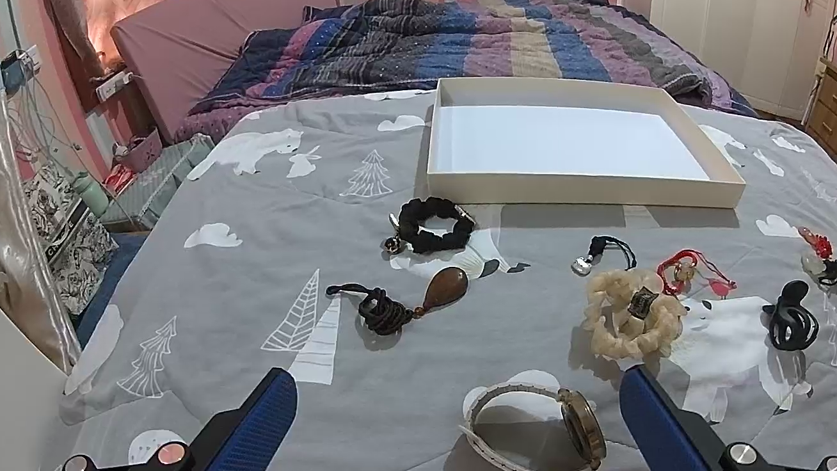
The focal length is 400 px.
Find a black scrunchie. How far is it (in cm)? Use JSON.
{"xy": [414, 212], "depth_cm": 33.4}
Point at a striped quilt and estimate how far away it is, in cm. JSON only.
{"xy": [379, 45], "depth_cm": 148.6}
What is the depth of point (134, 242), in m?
0.77
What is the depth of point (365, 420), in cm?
22.4
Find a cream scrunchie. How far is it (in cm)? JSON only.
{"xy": [635, 339], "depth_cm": 23.2}
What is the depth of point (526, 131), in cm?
45.2
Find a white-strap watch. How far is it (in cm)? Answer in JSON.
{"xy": [578, 414], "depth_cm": 18.5}
